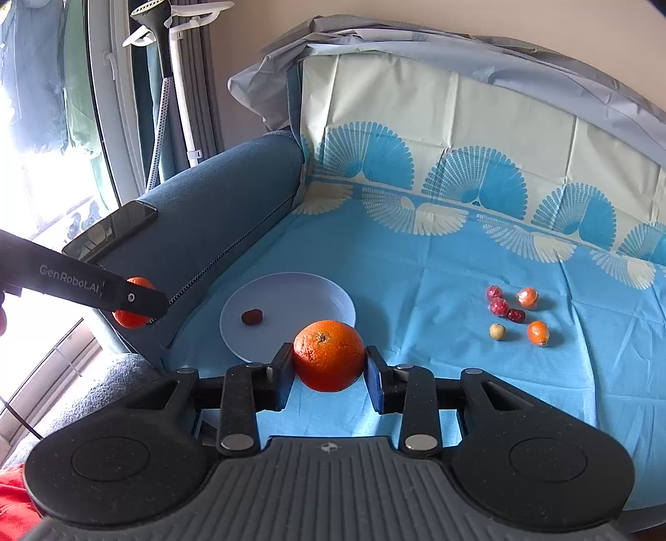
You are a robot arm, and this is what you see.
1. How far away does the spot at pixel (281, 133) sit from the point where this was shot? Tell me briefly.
The depth is 81.4 cm.
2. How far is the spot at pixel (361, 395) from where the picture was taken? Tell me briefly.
I'd estimate 37.1 cm.
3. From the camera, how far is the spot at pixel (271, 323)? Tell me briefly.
The spot at pixel (271, 323) sits about 46.3 cm away.
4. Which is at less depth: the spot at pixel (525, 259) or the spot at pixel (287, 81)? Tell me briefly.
The spot at pixel (525, 259) is in front.
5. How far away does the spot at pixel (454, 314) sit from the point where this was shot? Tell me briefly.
Somewhere near 47.7 cm.
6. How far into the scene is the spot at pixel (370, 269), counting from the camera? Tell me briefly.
Looks like 57.8 cm.
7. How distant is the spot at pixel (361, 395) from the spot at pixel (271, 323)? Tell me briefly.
The distance is about 17.6 cm.
